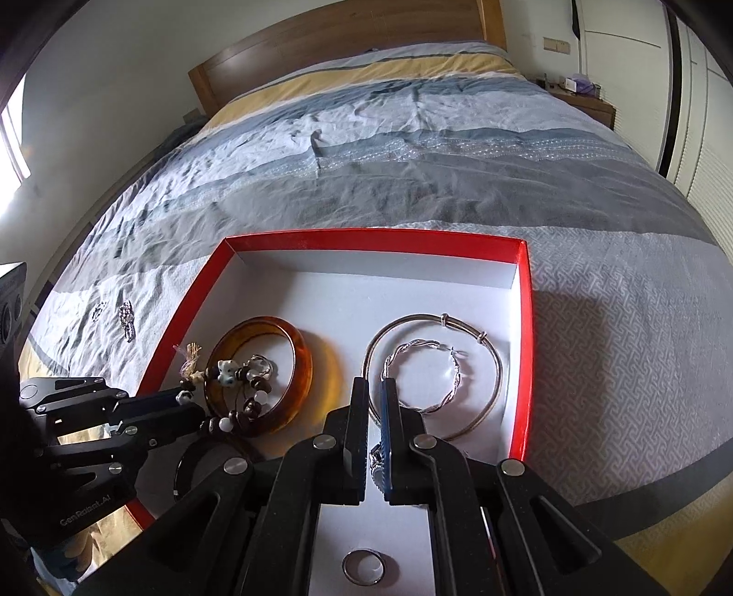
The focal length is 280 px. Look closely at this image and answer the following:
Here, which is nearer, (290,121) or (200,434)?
(200,434)

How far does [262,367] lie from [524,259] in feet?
0.50

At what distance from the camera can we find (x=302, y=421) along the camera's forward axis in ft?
0.45

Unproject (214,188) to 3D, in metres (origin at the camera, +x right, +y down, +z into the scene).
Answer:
(-0.273, -0.199, 0.433)

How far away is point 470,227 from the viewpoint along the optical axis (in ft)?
0.61

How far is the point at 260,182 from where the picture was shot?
1.194 feet

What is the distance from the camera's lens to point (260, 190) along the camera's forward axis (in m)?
0.34

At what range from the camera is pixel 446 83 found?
66.9cm

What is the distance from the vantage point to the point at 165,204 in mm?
504

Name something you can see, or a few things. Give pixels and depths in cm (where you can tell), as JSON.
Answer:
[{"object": "red box", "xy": [525, 349], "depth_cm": 10.0}, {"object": "striped bed", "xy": [413, 151], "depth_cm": 30.8}, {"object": "twisted silver hoop", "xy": [455, 382]}, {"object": "thin silver bangle", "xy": [491, 354]}]

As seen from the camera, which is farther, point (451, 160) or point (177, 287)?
point (451, 160)

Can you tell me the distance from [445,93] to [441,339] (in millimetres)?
685

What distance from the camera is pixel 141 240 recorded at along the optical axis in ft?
1.31

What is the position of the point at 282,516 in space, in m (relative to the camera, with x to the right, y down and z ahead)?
(-0.019, 0.048, 0.047)

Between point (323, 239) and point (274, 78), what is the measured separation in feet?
5.59

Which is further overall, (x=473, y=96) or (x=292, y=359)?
(x=473, y=96)

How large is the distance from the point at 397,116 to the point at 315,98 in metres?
0.57

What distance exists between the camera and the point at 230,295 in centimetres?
20.2
